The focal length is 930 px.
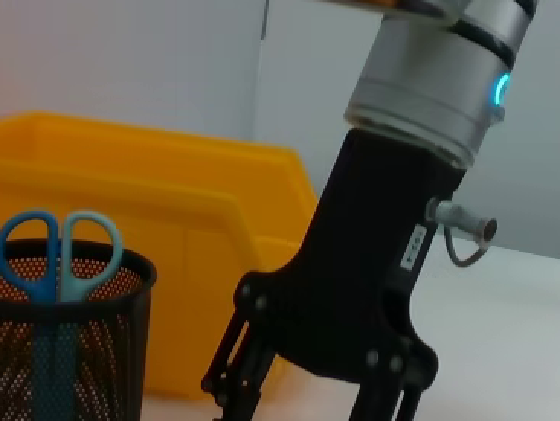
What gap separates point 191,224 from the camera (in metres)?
0.479

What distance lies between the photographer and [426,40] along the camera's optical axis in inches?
13.11

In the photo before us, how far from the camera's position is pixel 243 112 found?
3.096ft

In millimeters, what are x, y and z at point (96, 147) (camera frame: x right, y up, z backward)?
(-118, 42, -615)

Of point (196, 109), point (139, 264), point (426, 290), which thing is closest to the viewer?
point (139, 264)

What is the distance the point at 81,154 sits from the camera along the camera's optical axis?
2.029 feet

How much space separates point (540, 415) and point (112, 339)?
10.97 inches

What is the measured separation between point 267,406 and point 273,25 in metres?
0.510

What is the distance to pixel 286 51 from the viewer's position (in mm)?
939

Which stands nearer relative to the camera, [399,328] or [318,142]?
[399,328]

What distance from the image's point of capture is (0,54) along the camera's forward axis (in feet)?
1.940

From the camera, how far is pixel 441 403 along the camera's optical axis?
0.541m

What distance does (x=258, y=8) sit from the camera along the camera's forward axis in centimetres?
92.1

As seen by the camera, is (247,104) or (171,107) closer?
(171,107)

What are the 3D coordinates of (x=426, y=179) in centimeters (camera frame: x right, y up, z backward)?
(5.3, 1.1, -33.4)

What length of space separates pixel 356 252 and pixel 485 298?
40.7 centimetres

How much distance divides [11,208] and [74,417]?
0.525 ft
